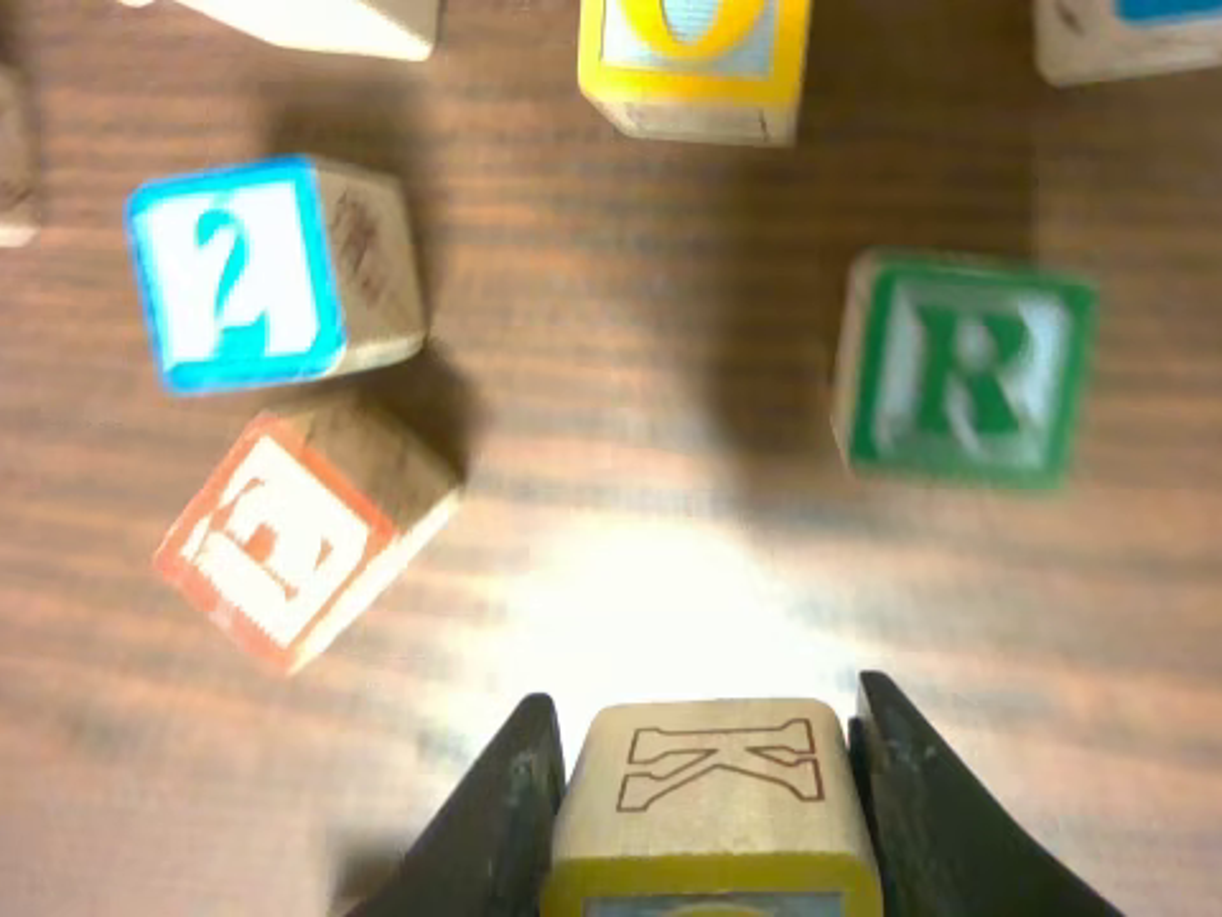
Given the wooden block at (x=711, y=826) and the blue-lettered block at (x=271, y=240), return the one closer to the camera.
the wooden block
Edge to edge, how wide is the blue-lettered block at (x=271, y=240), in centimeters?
4.1 cm
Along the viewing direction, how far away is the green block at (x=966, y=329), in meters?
0.111 m
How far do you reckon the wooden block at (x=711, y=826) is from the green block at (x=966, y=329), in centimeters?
7.1 cm
